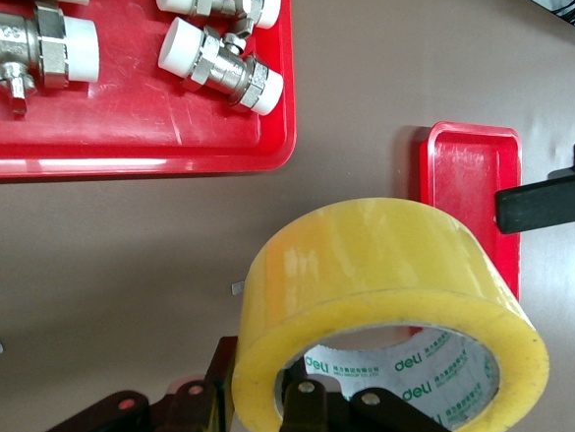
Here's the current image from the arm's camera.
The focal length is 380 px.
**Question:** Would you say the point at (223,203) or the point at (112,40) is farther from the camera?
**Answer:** point at (223,203)

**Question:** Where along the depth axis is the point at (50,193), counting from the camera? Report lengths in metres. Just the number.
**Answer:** 0.284

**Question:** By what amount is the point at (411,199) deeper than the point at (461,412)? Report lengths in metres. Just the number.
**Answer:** 0.386

